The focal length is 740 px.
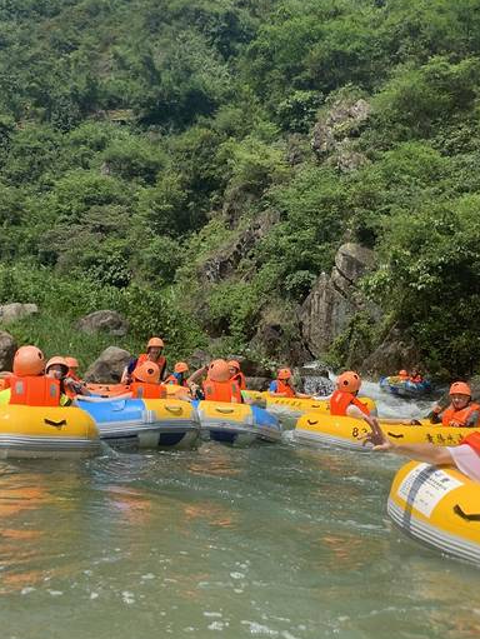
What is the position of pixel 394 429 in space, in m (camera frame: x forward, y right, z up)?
(8.82, 1.85, -1.31)

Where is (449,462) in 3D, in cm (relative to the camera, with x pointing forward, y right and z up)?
(513, 146, -99)

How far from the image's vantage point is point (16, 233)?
31285mm

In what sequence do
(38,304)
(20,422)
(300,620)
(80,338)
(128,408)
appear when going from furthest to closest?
(38,304), (80,338), (128,408), (20,422), (300,620)

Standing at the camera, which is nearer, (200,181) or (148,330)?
(148,330)

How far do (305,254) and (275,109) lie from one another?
1314 centimetres

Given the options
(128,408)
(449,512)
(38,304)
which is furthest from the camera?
(38,304)

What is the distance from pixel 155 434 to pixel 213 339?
13.2m

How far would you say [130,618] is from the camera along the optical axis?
3597 mm

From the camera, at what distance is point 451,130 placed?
21.7 meters

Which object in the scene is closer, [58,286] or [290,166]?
[58,286]

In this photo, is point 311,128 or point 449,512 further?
point 311,128

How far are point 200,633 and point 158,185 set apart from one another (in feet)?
97.6

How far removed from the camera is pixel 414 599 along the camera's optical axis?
408 centimetres

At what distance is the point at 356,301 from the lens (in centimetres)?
1844

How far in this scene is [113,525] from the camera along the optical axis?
5264mm

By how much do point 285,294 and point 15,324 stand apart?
25.2 feet

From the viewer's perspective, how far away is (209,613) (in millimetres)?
3719

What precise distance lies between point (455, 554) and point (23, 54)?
5063 centimetres

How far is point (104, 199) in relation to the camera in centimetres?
3361

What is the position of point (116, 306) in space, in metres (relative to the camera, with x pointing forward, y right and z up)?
(20.38, -3.37, 0.36)

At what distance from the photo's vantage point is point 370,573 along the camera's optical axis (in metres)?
4.50

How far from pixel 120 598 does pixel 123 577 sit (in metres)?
0.32
